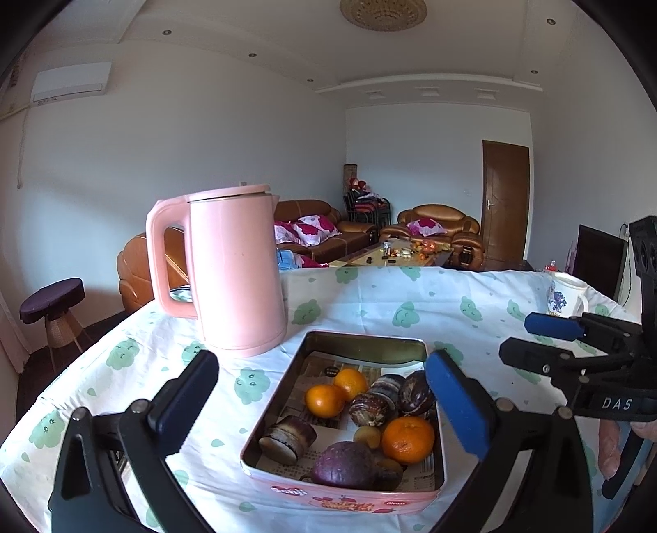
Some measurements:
the cloud-print cloth located at (411,312) / the dark purple fruit located at (343,463) distance (meters) = 0.3
estimated depth of the cloud-print cloth located at (411,312) (meters) = 0.4
the short dark cylinder located at (288,439) to the spot at (125,211) dist (meters) = 2.4
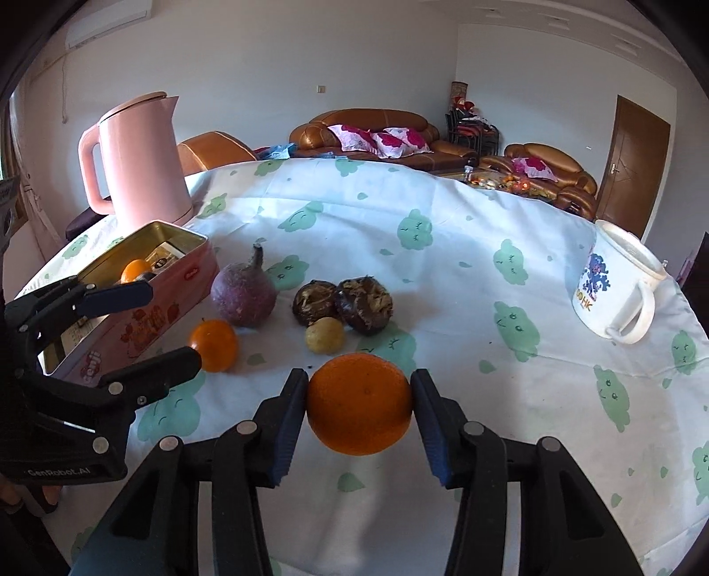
the tablecloth located at (443,248) / the pink kettle located at (144,162) distance (meters) = 0.4
estimated depth of the tablecloth located at (443,248) (meters) = 0.3
the spot at (551,377) to the spot at (206,169) dist (meters) = 1.4
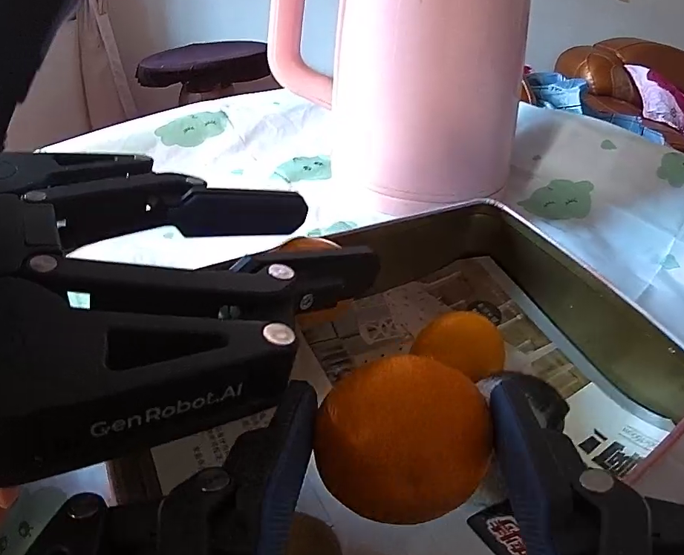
the tin located at (611,313) / the spot at (249,58) distance (meters) = 1.8
estimated depth of the spot at (519,300) (meters) = 0.2
the spot at (122,60) to the orange located at (403,443) dist (meters) = 2.5
